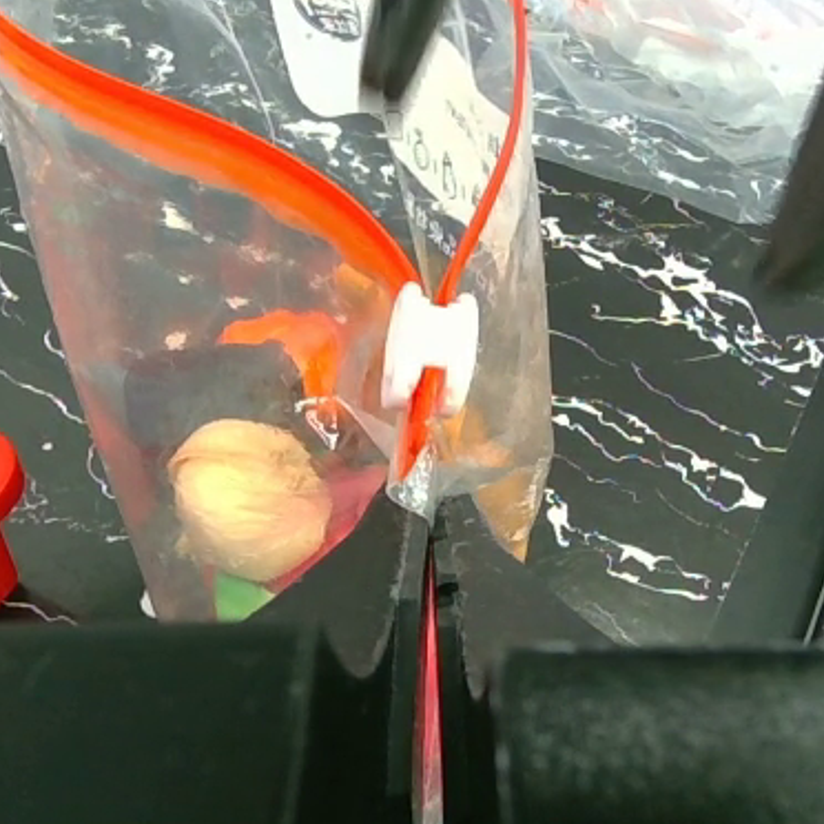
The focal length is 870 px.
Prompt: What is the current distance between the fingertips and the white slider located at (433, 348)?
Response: It's 50 millimeters.

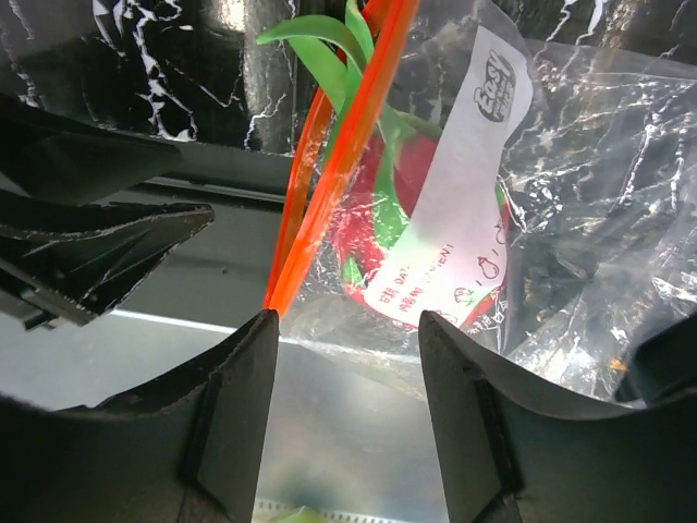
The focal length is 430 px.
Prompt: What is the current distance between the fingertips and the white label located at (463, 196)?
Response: It's 70 millimeters.

